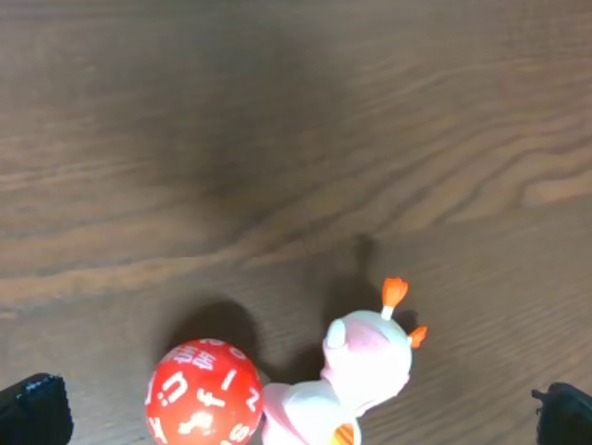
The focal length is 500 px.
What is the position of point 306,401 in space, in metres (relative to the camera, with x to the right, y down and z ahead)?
(0.006, 0.099, 0.275)

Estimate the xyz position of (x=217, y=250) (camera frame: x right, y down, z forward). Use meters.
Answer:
(-0.052, 0.018, 0.329)

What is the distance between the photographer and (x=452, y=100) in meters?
0.399

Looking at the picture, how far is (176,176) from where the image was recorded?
1.097 ft

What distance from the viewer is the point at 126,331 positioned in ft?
0.998

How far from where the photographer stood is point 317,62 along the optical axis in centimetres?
38.0

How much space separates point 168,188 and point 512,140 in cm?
27.2

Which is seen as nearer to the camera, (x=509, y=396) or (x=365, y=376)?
(x=365, y=376)

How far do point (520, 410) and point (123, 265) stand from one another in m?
0.290

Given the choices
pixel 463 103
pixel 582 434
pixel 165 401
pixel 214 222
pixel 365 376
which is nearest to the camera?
pixel 582 434

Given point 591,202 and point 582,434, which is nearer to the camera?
point 582,434

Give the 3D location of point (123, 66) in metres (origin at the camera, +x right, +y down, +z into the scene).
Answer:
(-0.118, -0.107, 0.345)

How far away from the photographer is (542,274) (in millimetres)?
379

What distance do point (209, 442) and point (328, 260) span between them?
0.144m

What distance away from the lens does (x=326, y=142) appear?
36.5cm

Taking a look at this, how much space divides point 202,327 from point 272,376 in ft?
0.181

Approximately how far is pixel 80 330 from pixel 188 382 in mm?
93

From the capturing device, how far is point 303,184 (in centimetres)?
35.3

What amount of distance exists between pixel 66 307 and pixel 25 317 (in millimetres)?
24

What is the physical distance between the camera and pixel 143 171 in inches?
13.01

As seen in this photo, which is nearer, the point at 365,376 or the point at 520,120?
the point at 365,376

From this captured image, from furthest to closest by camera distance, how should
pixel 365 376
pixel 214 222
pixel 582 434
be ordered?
1. pixel 214 222
2. pixel 365 376
3. pixel 582 434

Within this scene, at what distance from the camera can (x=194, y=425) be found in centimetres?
24.3
